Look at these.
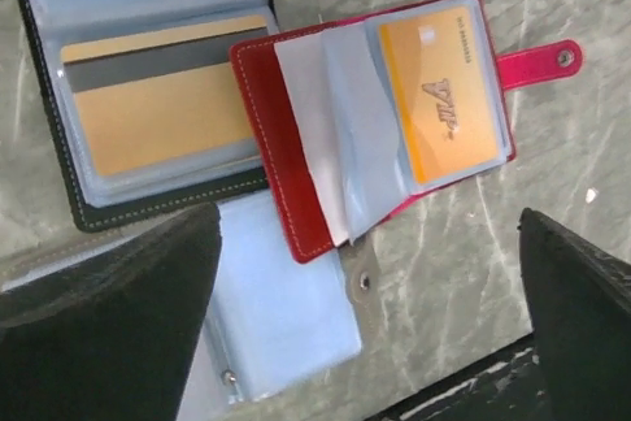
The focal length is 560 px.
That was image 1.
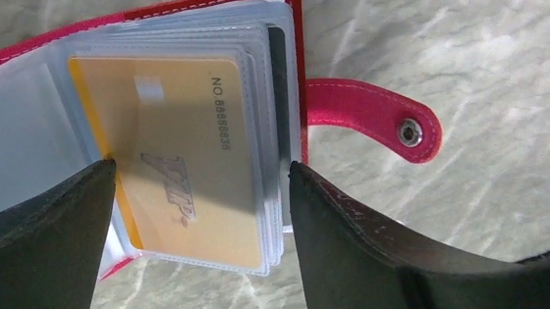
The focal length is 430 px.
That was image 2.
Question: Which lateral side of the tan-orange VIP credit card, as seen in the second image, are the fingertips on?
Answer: right

